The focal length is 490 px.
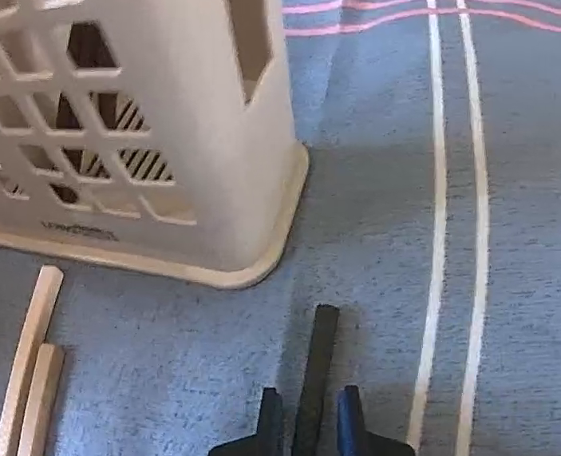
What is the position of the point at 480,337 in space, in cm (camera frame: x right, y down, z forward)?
(5.7, 3.0, 12.9)

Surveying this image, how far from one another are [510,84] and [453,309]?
0.320 ft

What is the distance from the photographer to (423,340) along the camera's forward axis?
0.132 metres

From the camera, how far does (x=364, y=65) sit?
19.3cm

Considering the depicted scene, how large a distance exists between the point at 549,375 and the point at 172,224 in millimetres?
113

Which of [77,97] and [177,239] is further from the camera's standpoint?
[177,239]

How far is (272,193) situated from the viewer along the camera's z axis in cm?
14.9

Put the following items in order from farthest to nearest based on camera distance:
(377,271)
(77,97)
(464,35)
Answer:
(464,35), (377,271), (77,97)

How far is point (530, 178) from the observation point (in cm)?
15.1

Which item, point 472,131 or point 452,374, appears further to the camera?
point 472,131

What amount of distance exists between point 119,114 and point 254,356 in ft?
0.252

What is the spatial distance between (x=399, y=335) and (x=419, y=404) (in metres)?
0.021

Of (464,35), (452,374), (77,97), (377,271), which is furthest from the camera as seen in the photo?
(464,35)

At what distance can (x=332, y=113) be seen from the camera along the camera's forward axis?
0.605ft

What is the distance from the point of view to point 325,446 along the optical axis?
0.398 feet

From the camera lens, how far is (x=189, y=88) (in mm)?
93

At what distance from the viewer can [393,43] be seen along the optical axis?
0.640 feet

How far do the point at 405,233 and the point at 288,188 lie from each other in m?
0.041

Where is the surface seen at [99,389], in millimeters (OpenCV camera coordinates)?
(-57, 49, 140)

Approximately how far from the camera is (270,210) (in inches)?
5.87

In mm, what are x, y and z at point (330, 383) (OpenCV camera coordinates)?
(14, 43, 131)

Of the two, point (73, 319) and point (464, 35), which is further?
point (464, 35)

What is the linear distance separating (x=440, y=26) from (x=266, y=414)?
0.569 feet
